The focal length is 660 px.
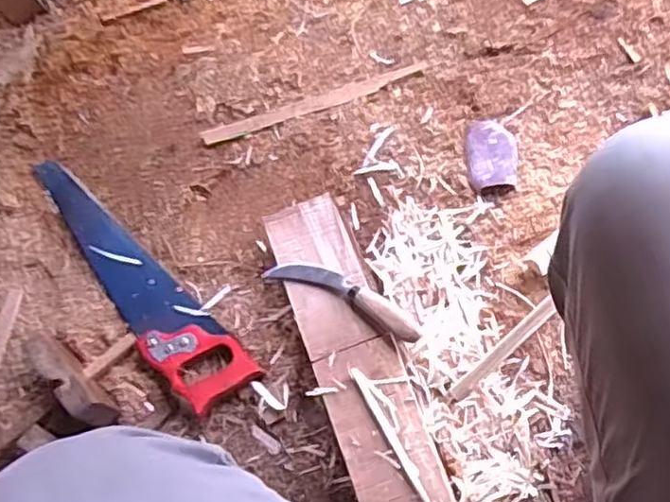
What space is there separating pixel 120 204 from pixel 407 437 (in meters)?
0.505

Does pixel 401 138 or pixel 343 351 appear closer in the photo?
pixel 343 351

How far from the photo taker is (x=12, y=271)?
974 mm

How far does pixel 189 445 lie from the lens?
0.414 m

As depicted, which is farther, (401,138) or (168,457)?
(401,138)

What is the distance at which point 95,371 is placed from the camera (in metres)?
0.864

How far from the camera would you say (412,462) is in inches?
27.32

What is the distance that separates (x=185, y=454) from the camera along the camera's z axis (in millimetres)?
398

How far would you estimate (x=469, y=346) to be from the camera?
0.751 meters

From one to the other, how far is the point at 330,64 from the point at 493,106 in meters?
0.239

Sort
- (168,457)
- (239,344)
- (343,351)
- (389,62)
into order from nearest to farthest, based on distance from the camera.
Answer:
(168,457) → (343,351) → (239,344) → (389,62)

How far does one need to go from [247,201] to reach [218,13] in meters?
0.296

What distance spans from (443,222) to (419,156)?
0.108 meters

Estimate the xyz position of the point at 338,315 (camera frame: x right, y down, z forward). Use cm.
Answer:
(0.8, 7.8, 78.1)

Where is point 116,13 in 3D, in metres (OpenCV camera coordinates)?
(-0.281, -0.316, 1.068)

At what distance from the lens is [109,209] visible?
97.1 cm

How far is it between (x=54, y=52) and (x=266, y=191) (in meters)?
0.370

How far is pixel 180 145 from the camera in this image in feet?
3.263

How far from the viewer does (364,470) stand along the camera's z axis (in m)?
0.704

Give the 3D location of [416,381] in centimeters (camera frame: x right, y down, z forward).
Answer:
(9.4, 15.1, 74.1)

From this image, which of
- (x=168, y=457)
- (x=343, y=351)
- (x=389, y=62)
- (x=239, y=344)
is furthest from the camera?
(x=389, y=62)

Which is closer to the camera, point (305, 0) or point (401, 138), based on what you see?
point (401, 138)

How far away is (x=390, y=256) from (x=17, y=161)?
0.539 m
